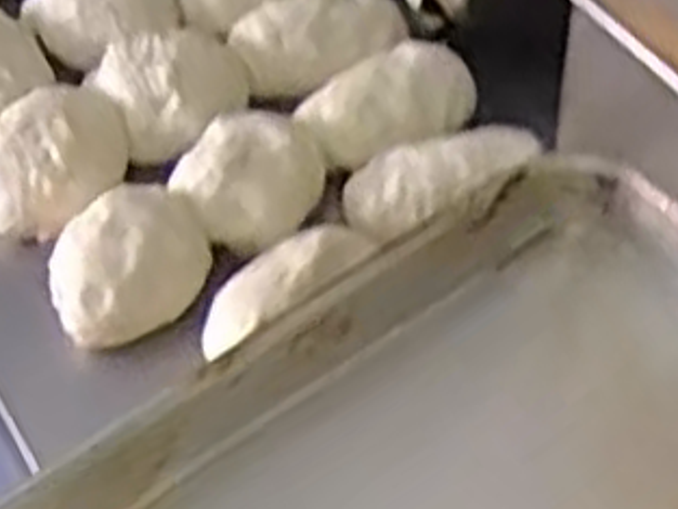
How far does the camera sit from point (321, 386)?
469mm

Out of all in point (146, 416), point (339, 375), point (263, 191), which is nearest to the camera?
point (146, 416)

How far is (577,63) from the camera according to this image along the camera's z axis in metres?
0.655

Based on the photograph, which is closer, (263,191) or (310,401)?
(310,401)

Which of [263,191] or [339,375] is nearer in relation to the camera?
[339,375]

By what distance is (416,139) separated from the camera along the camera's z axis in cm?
69.1

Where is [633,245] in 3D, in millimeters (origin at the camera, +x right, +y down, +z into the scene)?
(107, -3, 513)

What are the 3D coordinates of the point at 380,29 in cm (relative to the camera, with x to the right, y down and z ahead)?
(2.2, -11.6, 74.5)

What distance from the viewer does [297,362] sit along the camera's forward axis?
0.462 meters

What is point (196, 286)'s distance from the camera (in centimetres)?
63.5

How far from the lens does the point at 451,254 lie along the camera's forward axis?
0.491 m

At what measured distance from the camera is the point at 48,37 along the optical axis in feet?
2.474

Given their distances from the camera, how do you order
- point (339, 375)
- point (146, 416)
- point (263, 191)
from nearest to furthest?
point (146, 416), point (339, 375), point (263, 191)

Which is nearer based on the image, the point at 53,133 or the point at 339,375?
the point at 339,375

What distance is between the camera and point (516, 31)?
75.1cm

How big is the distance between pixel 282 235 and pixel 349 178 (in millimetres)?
49

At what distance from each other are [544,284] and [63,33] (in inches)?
13.64

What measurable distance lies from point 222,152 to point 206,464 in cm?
24.1

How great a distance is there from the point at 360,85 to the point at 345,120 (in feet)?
0.072

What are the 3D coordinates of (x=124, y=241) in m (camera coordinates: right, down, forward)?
(-0.092, -0.005, 0.621)

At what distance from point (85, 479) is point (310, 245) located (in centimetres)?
24.2

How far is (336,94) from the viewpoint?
71.1cm

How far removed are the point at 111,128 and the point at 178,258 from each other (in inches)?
3.42
